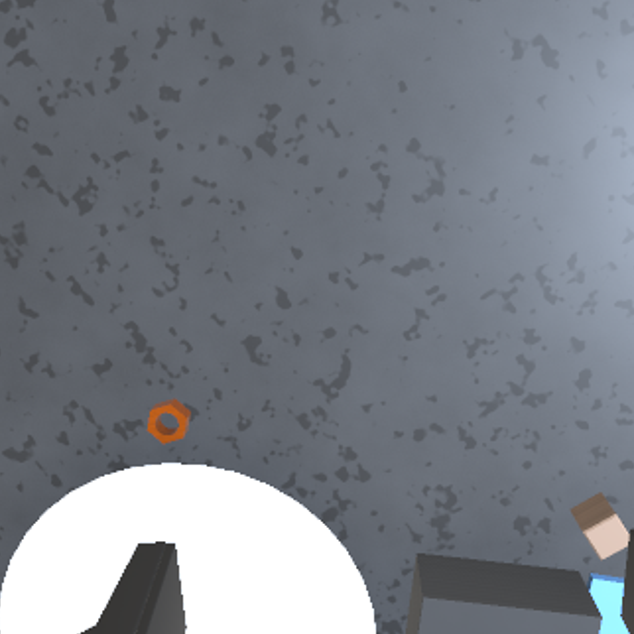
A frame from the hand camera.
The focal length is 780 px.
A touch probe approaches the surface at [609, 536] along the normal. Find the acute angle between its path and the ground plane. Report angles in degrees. 90 deg
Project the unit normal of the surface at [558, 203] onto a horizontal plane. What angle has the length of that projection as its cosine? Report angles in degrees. 90 deg
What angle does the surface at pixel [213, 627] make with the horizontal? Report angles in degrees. 0 deg
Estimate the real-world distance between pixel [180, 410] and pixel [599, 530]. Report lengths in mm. 220 millimetres
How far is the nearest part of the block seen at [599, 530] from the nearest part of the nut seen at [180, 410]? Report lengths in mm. 207 millimetres
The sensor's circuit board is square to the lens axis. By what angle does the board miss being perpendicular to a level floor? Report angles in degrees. 77 deg
